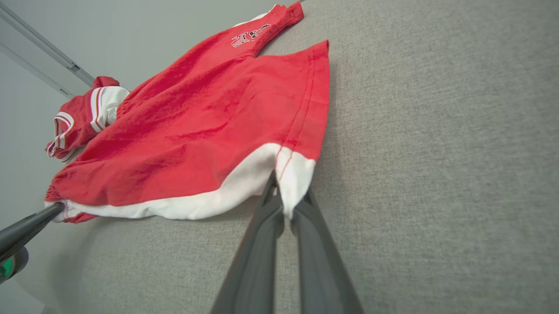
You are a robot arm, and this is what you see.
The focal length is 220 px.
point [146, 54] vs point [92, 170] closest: point [92, 170]
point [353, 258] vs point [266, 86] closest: point [353, 258]
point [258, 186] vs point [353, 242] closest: point [353, 242]
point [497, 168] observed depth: 8.7 centimetres
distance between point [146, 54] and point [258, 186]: 91.0 centimetres
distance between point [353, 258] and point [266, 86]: 12.3 centimetres
